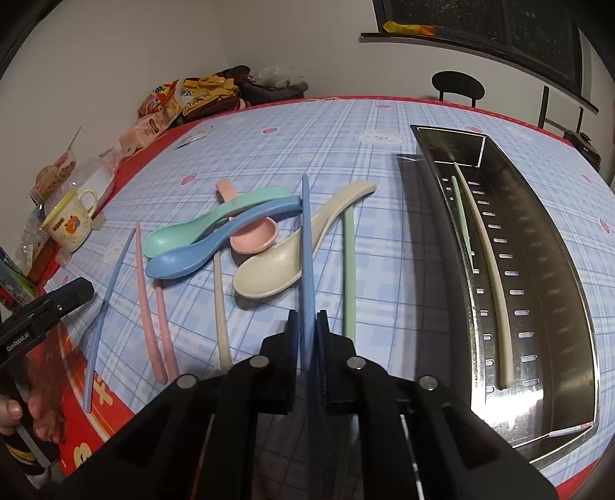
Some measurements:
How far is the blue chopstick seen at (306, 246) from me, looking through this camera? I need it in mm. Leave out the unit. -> 151
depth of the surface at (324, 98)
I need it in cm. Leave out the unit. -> 46.9
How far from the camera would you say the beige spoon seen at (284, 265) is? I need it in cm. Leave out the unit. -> 15.2
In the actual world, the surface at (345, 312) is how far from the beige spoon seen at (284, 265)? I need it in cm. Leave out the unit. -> 4.9
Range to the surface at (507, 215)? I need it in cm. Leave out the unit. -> 15.4
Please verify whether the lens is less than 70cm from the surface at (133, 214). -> yes
